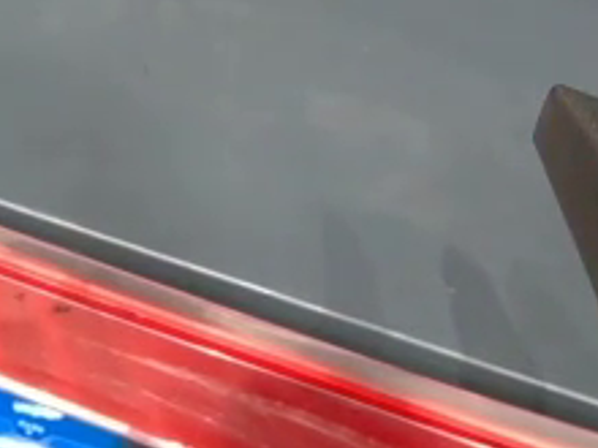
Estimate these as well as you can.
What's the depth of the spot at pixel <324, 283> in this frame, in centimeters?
approx. 20.6 cm
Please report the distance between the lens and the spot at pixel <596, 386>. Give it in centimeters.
approx. 20.5 cm
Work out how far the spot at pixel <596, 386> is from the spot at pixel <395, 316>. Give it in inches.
approx. 1.7 in
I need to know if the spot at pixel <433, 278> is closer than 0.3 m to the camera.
yep
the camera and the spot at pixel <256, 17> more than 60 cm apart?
nope
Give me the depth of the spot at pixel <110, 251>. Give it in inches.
approx. 8.0 in
